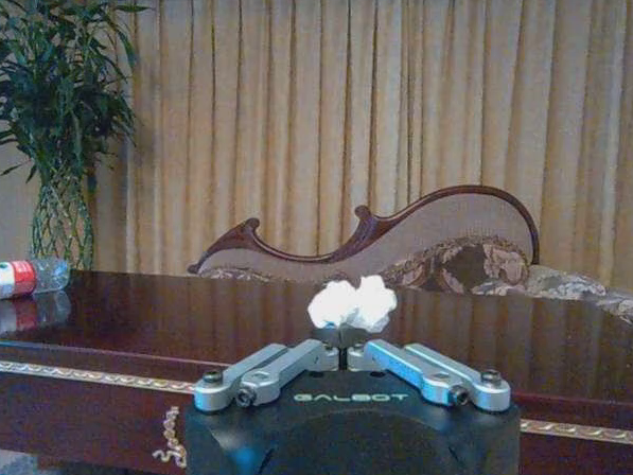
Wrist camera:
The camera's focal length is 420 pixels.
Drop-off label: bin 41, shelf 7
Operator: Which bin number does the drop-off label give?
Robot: Bin 41
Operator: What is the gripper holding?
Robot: A crumpled white wad, like tissue
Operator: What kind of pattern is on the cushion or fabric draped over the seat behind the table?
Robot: A floral or leafy pattern
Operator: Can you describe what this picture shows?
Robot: A robot gripper holds a crumpled white wad in front of a shiny dark wooden table with a bottle lying on it, with a carved-frame sofa, beige curtains and a leafy green plant behind.
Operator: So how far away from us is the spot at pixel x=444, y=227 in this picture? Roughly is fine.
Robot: In this image, the depth of the spot at pixel x=444, y=227 is roughly 1.9 meters.
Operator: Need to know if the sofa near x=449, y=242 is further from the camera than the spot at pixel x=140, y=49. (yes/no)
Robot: No
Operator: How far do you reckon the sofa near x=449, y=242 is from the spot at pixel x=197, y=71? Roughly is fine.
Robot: The direct distance between the sofa near x=449, y=242 and the spot at pixel x=197, y=71 works out to 2.0 meters.
